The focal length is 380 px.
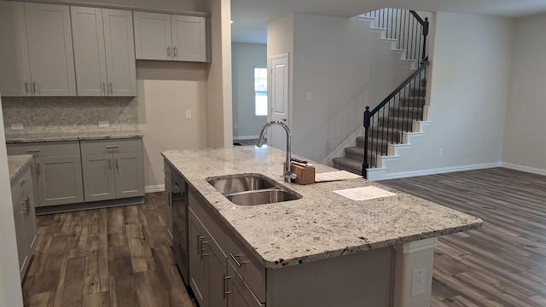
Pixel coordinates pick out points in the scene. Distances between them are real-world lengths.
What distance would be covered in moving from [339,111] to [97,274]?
4810mm

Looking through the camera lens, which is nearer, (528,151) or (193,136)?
(193,136)

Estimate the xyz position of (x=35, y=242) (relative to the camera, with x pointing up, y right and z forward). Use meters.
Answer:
(-0.76, -2.04, 3.25)

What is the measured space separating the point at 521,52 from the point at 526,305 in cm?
574

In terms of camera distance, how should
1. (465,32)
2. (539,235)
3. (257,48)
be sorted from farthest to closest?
1. (257,48)
2. (465,32)
3. (539,235)

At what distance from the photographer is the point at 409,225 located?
161cm

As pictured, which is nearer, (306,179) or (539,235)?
(306,179)

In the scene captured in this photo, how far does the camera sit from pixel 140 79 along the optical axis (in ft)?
16.5

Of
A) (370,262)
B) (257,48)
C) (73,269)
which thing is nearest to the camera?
(370,262)

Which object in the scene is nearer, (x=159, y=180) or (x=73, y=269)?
(x=73, y=269)

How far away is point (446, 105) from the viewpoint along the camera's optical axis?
6.51 m

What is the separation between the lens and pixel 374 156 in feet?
20.9

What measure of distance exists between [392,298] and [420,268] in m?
0.18

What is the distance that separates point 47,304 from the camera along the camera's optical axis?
8.55ft

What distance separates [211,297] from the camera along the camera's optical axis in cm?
215

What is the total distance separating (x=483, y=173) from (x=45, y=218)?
266 inches

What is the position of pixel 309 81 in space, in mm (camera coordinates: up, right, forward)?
(1211, 609, 6379)

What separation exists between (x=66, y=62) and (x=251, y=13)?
9.42 ft

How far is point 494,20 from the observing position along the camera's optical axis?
21.8ft

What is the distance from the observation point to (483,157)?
7137mm

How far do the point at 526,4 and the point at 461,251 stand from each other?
4284 mm

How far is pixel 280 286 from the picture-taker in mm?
1377

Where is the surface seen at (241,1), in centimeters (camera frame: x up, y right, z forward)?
(210, -43, 523)
